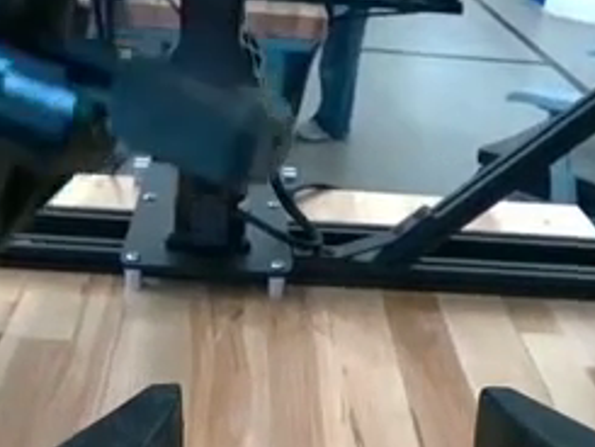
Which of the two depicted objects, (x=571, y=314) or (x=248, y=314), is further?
(x=571, y=314)

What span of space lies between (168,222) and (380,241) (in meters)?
0.169

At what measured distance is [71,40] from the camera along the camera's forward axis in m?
0.202

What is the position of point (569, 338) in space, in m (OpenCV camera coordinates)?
(0.200, 0.086, 0.581)

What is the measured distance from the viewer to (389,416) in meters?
0.479

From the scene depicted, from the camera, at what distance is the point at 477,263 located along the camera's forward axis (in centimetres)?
63.3

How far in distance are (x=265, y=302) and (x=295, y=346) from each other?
5.7 centimetres

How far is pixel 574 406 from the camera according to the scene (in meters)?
0.504

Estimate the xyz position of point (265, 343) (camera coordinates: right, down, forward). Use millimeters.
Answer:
(-22, 83, 537)

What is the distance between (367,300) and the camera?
23.68 inches

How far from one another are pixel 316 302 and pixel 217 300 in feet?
0.245

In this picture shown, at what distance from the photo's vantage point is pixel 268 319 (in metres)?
0.564

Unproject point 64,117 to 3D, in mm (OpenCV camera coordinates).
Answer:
(-58, -26, 197)

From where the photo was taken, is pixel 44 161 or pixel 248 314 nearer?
pixel 44 161

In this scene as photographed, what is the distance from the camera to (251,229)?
62.2 centimetres

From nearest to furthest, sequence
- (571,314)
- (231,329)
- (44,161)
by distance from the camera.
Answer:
(44,161)
(231,329)
(571,314)

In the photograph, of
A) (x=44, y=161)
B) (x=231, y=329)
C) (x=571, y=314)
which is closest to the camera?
(x=44, y=161)

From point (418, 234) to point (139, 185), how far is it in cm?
26.6

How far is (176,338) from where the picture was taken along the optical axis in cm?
53.3

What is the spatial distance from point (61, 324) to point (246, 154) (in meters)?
0.380

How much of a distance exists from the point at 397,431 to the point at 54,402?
20.6cm

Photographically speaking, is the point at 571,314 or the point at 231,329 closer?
the point at 231,329

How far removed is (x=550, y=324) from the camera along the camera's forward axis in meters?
0.596
